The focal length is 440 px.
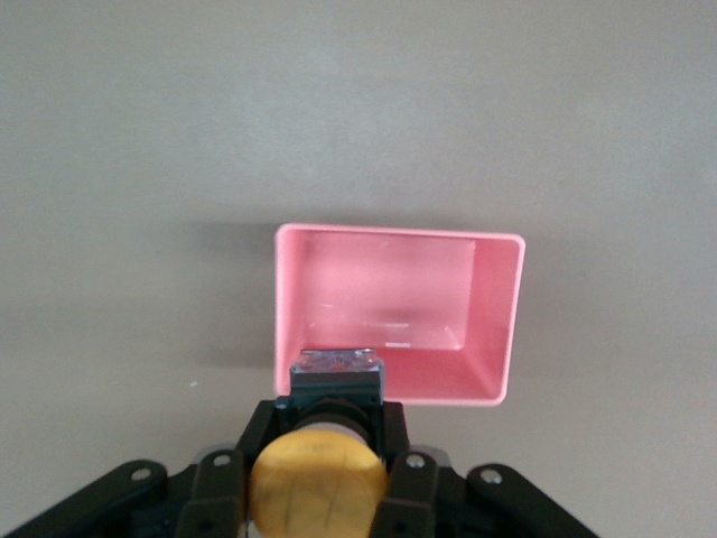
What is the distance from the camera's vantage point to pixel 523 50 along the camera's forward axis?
30.0cm

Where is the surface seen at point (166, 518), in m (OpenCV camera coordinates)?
(-0.047, 0.060, 0.104)

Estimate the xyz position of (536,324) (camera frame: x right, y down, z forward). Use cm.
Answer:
(13.8, 4.2, 34.2)

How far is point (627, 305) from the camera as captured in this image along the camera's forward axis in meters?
0.342

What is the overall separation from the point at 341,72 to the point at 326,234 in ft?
0.371

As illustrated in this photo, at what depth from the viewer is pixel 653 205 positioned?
326 millimetres

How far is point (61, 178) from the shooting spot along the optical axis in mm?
304

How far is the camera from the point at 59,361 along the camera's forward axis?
0.331 meters

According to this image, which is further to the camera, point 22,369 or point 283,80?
point 22,369

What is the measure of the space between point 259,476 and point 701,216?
0.373 m

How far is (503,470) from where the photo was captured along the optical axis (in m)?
0.109

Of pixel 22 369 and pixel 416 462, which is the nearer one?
pixel 416 462

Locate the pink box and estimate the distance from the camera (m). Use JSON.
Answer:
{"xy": [493, 325], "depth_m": 0.290}

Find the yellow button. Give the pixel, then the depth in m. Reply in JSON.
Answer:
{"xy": [316, 483], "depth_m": 0.112}

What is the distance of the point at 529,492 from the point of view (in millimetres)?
103

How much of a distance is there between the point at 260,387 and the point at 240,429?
4.1 centimetres

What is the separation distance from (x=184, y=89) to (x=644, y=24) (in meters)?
0.323

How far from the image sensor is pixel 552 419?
0.360 metres

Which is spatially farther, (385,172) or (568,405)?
(568,405)
